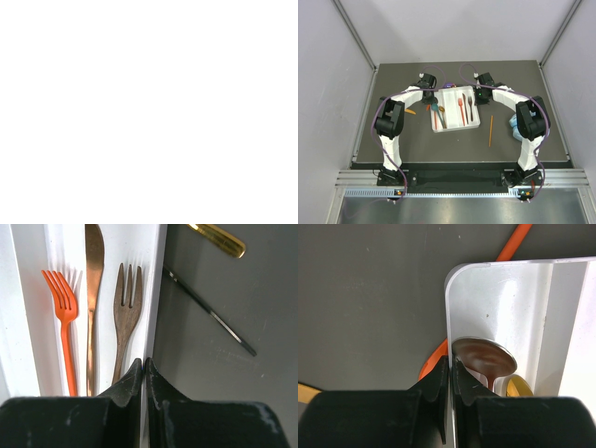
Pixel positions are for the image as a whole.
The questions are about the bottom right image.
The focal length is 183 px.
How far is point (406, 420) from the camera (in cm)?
3.1
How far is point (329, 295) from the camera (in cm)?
13.5
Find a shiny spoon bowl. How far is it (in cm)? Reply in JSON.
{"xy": [484, 359], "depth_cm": 13.8}
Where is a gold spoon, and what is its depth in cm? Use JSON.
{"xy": [517, 387], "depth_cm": 15.2}
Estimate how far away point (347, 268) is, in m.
0.129
